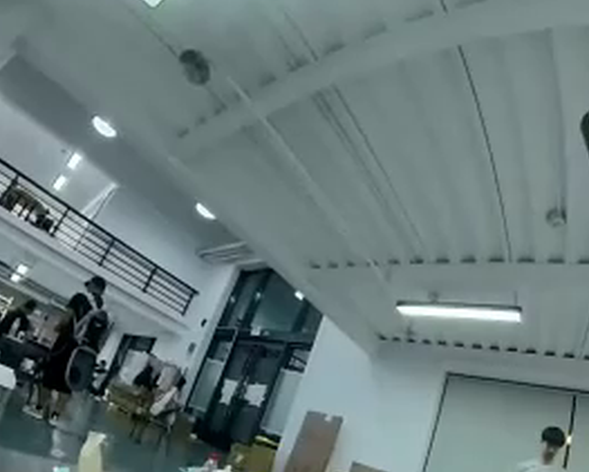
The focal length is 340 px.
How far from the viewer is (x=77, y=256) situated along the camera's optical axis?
6869mm

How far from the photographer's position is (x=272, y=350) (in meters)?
6.179

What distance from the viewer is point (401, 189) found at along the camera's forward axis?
2462 millimetres

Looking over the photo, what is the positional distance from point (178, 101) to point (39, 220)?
6190 millimetres

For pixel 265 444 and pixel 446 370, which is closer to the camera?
pixel 446 370

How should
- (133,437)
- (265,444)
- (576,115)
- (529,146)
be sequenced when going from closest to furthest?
(576,115) < (529,146) < (133,437) < (265,444)

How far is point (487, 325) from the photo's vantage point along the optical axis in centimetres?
339.0

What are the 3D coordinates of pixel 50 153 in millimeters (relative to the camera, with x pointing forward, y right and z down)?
(6817, -5081, -2065)

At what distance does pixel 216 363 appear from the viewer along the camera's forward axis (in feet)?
21.946

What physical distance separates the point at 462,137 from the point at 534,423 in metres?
3.606

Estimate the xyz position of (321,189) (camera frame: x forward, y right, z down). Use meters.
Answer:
(2.794, 0.209, -0.376)

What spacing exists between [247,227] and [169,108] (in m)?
1.183

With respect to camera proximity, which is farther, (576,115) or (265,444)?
(265,444)

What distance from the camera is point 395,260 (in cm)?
316.7

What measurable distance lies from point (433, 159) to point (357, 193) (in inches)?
26.97

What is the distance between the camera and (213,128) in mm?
2467

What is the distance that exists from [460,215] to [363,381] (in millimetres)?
3236

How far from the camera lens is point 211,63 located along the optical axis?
2201mm

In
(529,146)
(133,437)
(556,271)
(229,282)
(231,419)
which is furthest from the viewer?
(229,282)

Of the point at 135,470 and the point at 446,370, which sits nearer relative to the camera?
the point at 135,470

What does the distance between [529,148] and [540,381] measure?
3.179 metres

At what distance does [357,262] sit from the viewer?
3.434m

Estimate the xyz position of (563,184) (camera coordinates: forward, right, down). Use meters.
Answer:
(1.793, 1.584, -0.429)
